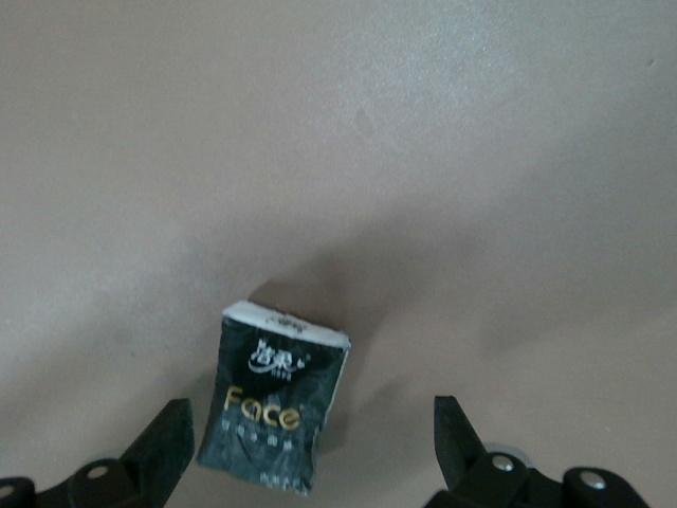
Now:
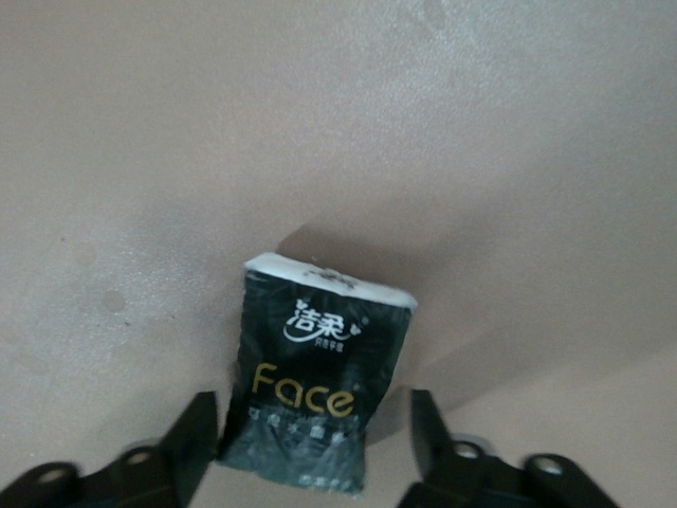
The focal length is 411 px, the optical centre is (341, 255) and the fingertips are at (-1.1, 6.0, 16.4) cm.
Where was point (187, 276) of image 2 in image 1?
[180, 318]
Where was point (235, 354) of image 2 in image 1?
[213, 379]
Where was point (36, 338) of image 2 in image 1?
[60, 363]
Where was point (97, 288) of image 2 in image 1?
[110, 326]
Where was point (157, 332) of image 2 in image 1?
[156, 360]
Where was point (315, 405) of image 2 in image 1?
[270, 419]
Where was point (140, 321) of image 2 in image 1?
[142, 351]
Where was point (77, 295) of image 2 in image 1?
[94, 331]
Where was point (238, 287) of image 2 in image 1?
[219, 326]
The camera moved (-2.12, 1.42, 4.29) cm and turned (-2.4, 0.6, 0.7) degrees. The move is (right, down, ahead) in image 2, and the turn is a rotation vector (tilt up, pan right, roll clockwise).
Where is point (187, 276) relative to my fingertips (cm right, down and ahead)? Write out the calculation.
In image 1: (180, 318)
Lens distortion: small
Corrected for the turn = (180, 318) rotated by (2.4, -0.6, -0.7) degrees = (177, 303)
Shift in y = 303 - 276 = 27 px
Pixels from centre = 303 - 255 = 48 px
Depth = (focal length · move down - pixels from centre · move ahead) / shift = (411 · 1.42 - 48 · 4.29) / 27 = (583.62 - 205.92) / 27 = 377.7 / 27 = 14.0 cm
Right of the camera = (x - centre x) · depth / focal length = (187 - 341) · 14.0 / 411 = -5.2 cm
Down from the camera = (y - centre y) · depth / focal length = (276 - 255) · 14.0 / 411 = 0.7 cm
From the fingertips = (right, down, depth) - fingertips = (-5.2, 0.7, 14.0) - (-1.1, 6.0, 16.4) = (-4.1, -5.3, -2.4) cm
If I closed now, would that point be between the fingertips? no
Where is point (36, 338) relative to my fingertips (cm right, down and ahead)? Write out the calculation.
In image 1: (60, 363)
Lens distortion: small
Corrected for the turn = (60, 363) rotated by (2.4, -0.6, -0.7) degrees = (58, 349)
Shift in x = 58 - 36 = 22 px
Pixels from centre = 58 - 341 = -283 px
Depth = (focal length · move right - pixels from centre · move ahead) / shift = (411 · (-2.12) - (-283) · 4.29) / 22 = (-871.32 - (-1214.07)) / 22 = 342.75 / 22 = 15.6 cm
Right of the camera ≈ -11.8 cm
Down from the camera ≈ 3.1 cm
From the fingertips = (right, down, depth) - fingertips = (-11.8, 3.1, 15.6) - (-1.1, 6.0, 16.4) = (-10.7, -2.9, -0.8) cm
If I closed now, would that point be between the fingertips? no
